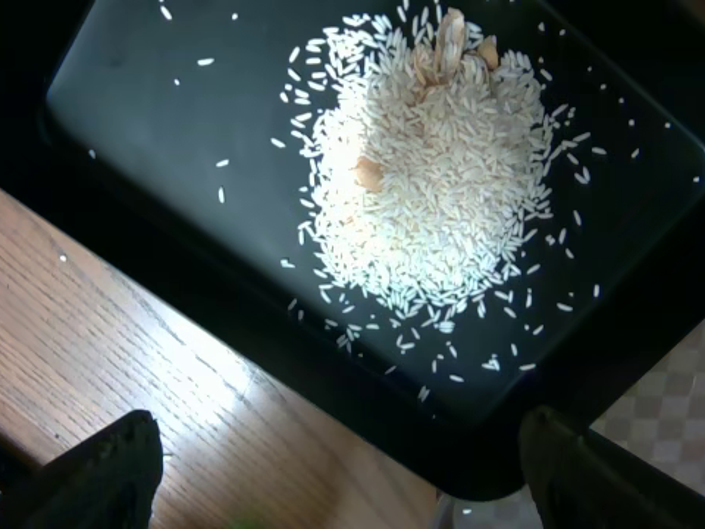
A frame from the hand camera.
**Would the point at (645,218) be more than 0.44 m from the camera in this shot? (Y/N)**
N

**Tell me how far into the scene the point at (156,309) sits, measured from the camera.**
That's 22.7 cm.

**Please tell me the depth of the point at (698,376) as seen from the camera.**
Roughly 22.7 cm from the viewpoint.

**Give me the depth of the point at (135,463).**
Looks like 8.6 cm.

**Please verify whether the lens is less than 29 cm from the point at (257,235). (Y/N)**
Y

